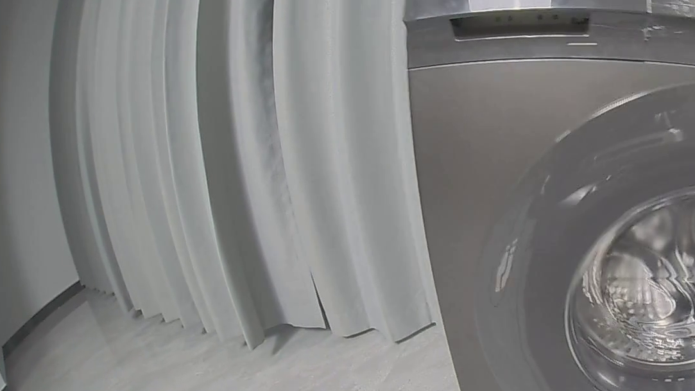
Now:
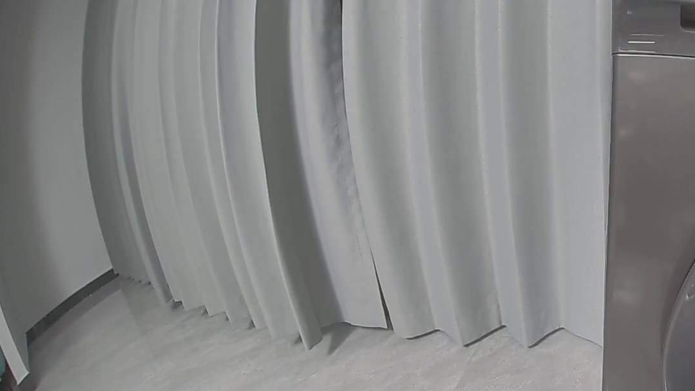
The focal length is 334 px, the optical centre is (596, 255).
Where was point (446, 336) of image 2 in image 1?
[379, 334]
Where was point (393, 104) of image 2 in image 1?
[319, 114]
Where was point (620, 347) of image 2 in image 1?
[454, 328]
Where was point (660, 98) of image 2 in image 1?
[443, 103]
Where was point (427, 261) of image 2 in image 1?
[356, 262]
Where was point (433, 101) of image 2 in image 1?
[352, 110]
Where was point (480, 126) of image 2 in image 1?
[397, 132]
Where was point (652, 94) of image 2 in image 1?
[437, 100]
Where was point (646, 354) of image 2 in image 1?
[477, 335]
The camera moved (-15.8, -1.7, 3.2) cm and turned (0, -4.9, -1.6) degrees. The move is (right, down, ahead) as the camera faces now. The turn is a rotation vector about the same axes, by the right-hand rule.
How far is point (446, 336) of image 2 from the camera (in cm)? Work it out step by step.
In image 1: (379, 334)
Lens distortion: too large to triangulate
Depth ≈ 101.3 cm
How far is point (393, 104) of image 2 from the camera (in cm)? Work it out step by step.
In image 1: (319, 114)
Lens distortion: too large to triangulate
Depth ≈ 73.5 cm
